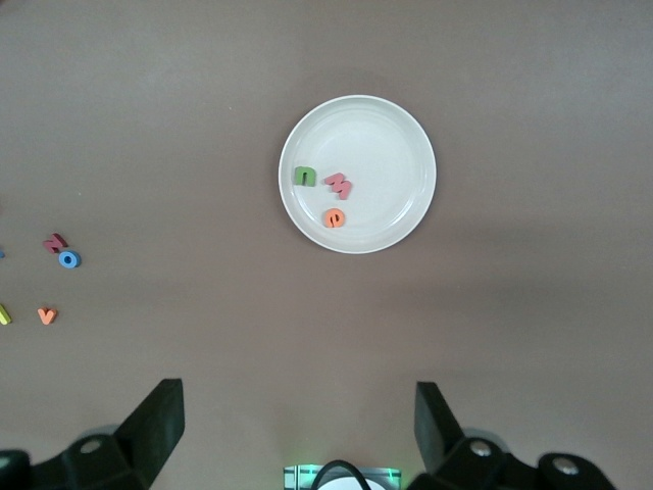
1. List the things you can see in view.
White plate, small colorful letters, black gripper fingers, partly visible object with a black curved strip
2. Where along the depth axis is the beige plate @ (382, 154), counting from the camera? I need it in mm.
508
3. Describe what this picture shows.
A white round plate holding three small colorful letters sits on a plain grey-brown surface, with more letters scattered at the left and black gripper fingers at the bottom edge.
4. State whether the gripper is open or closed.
The gripper is open.
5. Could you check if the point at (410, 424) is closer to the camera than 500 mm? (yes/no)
no
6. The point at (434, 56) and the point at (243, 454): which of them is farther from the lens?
point at (243, 454)
